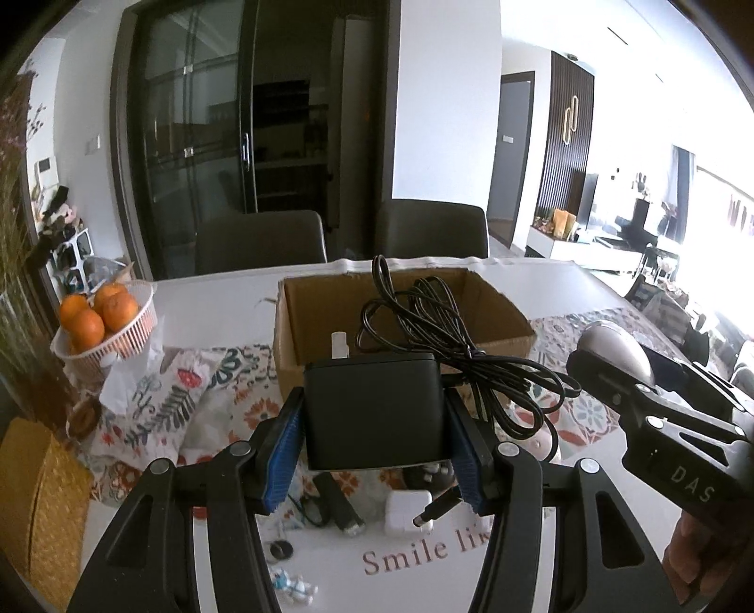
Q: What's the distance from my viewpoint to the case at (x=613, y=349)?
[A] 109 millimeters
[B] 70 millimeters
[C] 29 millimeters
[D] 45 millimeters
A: A
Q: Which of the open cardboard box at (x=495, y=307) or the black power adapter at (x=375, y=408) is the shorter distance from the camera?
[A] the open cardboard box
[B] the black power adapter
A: B
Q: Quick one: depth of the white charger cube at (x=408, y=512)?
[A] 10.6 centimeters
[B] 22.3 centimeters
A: B
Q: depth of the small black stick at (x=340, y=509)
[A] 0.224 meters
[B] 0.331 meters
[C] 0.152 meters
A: A
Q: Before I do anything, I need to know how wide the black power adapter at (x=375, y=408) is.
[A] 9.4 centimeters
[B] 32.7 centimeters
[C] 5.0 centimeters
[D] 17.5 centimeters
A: C
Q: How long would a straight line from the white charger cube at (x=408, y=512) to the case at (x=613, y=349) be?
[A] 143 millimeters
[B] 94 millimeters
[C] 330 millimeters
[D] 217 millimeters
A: D
